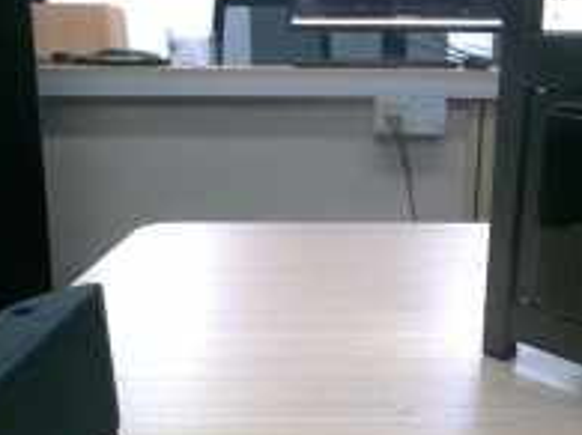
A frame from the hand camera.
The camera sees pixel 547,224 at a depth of 0.216 meters.
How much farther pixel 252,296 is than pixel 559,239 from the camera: 0.124 meters.
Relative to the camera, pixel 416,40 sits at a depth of 1.929 meters.
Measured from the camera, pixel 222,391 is 0.233 meters away.
